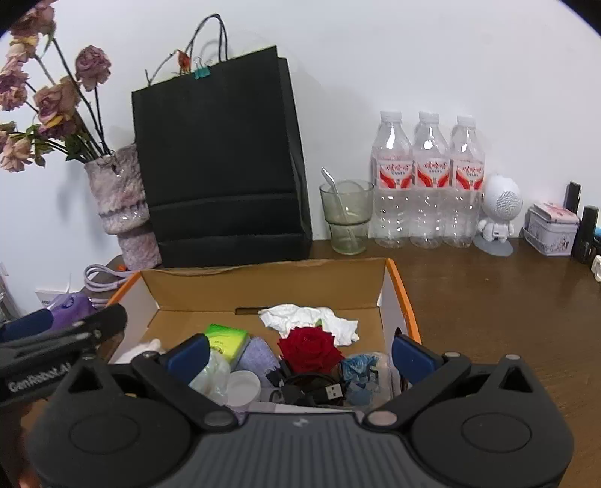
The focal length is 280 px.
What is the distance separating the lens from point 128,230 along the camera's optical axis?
0.44 meters

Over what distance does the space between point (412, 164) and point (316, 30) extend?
27.3 cm

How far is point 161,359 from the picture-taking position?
0.09 metres

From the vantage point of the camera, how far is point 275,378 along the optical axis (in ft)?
0.78

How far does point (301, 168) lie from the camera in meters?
0.41

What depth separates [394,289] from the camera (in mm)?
265

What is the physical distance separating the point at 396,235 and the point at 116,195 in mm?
495

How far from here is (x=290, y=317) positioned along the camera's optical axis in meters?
0.29

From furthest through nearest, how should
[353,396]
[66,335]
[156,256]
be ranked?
[156,256] → [353,396] → [66,335]

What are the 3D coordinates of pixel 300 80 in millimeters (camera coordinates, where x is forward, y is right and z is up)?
(381, -2, 311)

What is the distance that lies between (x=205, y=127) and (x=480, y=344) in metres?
0.45

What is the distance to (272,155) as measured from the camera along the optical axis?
1.130ft

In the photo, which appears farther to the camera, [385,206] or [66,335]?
[385,206]

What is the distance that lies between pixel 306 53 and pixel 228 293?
39.3 cm

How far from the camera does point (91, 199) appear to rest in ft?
1.82

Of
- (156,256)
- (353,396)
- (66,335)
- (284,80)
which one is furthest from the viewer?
(156,256)

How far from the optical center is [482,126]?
1.203 ft

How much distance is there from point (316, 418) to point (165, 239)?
18.02 inches

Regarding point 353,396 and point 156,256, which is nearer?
point 353,396

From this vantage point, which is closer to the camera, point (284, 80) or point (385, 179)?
point (284, 80)

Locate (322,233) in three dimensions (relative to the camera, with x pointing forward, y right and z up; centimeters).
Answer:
(51.6, 3.9, 6.9)

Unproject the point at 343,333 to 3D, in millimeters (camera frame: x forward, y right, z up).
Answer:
(287, 44, -66)

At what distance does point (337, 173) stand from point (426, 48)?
0.926ft
